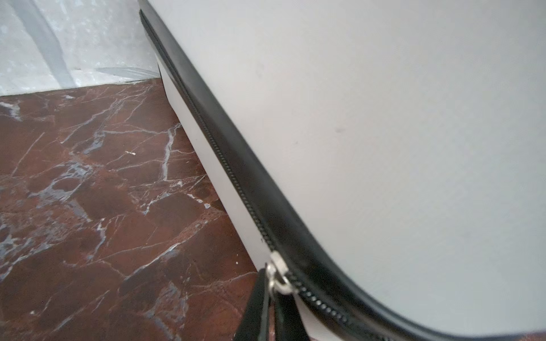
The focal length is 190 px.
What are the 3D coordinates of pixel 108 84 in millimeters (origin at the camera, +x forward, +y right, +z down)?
(296, -254, -124)

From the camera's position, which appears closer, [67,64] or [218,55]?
[218,55]

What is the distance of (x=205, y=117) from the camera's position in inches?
3.55

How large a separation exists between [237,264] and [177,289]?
0.157 feet

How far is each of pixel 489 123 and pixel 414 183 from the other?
0.62 inches

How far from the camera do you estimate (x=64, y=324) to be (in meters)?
0.13

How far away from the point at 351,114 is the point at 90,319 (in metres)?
0.20

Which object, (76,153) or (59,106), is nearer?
(76,153)

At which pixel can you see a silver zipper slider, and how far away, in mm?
(277, 273), 69 mm

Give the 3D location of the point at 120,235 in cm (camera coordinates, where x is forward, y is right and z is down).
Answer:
(16.6, -13.1, 5.3)

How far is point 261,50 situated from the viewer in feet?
0.20

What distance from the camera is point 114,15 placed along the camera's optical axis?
0.940 ft

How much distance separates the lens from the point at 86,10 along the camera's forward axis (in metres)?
0.27

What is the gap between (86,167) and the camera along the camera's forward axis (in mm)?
201

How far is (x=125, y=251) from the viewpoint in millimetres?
159

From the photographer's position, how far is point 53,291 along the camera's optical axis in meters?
0.14

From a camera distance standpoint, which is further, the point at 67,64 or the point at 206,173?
the point at 67,64

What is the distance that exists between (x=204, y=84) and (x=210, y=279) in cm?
13.9
